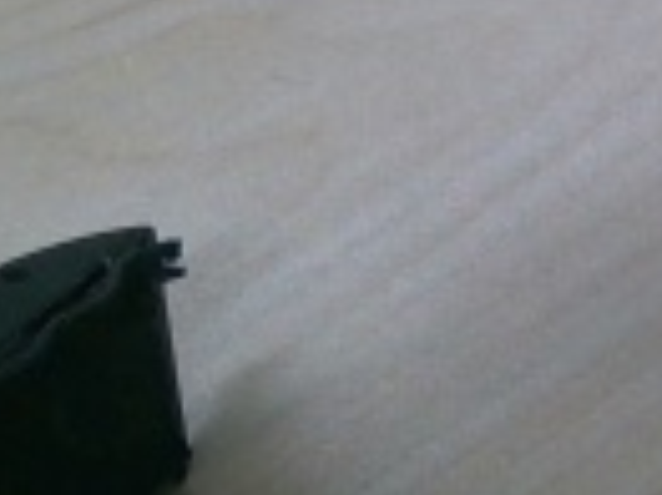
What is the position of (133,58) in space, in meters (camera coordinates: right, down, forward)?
(-0.020, -0.020, 0.124)

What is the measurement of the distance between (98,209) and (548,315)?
0.046m

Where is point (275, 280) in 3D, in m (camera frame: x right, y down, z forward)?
(-0.005, 0.003, 0.109)

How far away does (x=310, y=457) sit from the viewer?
101mm

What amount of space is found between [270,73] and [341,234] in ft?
0.068

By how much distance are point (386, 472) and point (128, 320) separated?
0.028m

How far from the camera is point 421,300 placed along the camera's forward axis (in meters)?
0.105

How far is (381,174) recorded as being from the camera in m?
0.112

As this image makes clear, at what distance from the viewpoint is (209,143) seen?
0.386 ft

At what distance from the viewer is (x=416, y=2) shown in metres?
0.120

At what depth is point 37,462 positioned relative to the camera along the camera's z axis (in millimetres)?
75

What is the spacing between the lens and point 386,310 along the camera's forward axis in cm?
10.5

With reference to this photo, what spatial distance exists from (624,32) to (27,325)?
0.217 feet

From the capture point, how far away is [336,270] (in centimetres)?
10.8

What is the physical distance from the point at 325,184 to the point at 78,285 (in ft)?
0.117

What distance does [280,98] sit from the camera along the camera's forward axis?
0.388 feet

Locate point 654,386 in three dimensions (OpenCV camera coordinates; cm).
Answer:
(2.9, 1.3, 9.6)
